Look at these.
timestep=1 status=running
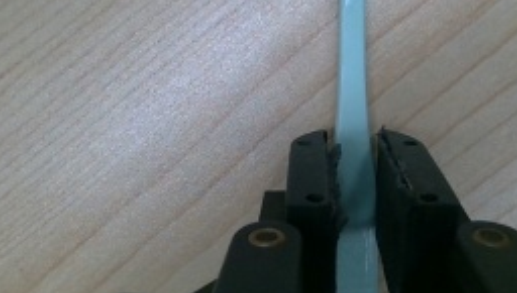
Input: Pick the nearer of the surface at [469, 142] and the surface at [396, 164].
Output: the surface at [396, 164]
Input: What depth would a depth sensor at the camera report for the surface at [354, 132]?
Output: about 3.6 inches
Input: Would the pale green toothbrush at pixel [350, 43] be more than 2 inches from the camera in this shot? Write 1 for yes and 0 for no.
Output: 1
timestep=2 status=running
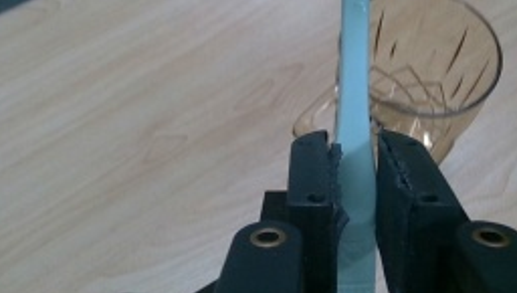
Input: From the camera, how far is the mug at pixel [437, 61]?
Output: about 9.5 inches
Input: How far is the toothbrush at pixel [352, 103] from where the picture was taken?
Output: about 4.7 inches
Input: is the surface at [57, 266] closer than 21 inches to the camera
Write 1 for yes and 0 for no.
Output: 1
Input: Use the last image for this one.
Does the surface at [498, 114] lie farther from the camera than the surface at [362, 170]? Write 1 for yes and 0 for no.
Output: 1
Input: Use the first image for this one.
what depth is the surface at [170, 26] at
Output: about 4.4 inches
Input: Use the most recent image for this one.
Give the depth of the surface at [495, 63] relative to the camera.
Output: about 7.8 inches
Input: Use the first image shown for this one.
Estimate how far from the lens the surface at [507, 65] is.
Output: about 4.0 inches
